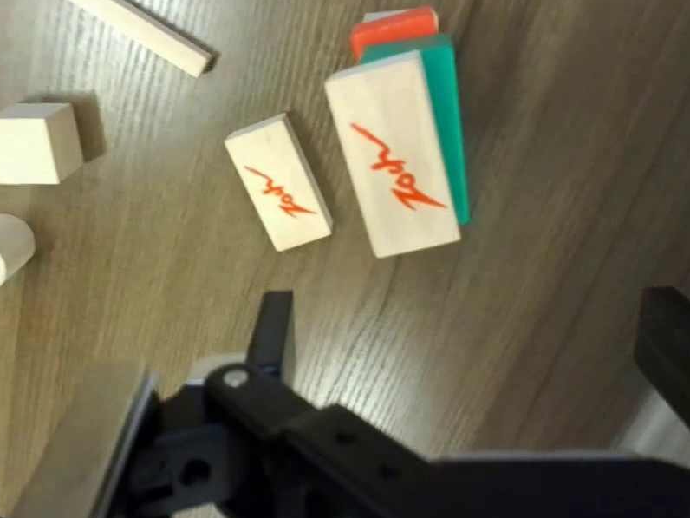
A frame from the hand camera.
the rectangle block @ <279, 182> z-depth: 29.2 cm.
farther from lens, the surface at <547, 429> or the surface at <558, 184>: The surface at <547, 429>.
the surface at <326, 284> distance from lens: 33.4 cm.
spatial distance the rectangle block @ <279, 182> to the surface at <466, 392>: 16.5 cm.
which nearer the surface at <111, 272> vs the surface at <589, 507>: The surface at <589, 507>.
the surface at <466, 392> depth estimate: 36.3 cm.
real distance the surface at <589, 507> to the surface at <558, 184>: 23.5 cm.
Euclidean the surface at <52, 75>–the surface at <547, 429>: 32.2 cm.
